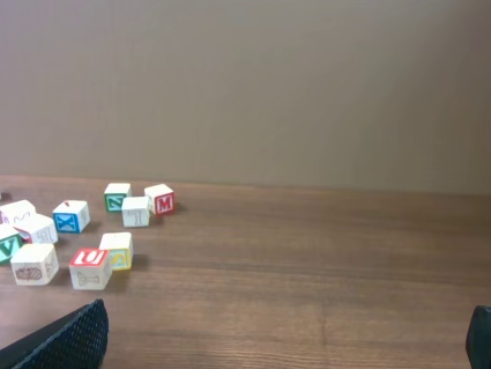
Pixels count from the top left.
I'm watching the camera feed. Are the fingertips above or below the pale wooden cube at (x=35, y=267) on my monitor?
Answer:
below
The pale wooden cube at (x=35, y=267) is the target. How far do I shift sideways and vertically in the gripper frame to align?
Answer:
left 10.0 inches and down 6.1 inches
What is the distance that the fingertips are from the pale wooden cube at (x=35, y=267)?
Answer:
14.8 inches
